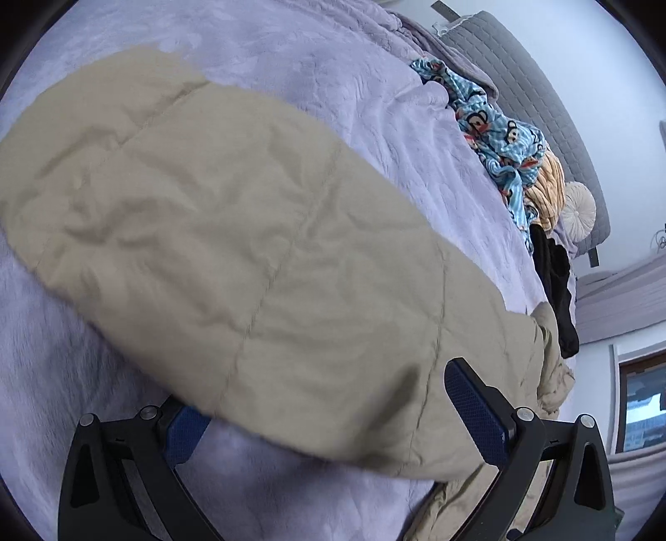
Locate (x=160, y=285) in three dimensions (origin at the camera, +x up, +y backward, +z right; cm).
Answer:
(0.0, -7.4, -6.0)

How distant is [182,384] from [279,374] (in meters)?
0.04

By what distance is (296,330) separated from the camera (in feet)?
0.31

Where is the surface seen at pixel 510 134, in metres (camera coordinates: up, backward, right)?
(0.316, -0.375, 0.370)

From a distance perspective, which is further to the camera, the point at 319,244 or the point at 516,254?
the point at 516,254

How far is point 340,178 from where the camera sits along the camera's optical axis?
4.82 inches

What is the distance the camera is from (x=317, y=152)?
11.9 centimetres

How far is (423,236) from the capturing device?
150mm

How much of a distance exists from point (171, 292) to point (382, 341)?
0.291 ft

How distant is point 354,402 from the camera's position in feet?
0.33

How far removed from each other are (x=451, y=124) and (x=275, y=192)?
0.44 meters

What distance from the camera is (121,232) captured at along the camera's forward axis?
67 millimetres

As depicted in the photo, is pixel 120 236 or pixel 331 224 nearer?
pixel 120 236

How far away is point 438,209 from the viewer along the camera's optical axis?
23.0cm

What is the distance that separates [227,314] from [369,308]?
6.1 centimetres

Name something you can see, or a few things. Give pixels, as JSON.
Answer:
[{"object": "cushion", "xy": [578, 210]}]

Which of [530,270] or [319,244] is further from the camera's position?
[530,270]

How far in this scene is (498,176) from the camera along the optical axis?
0.38 meters
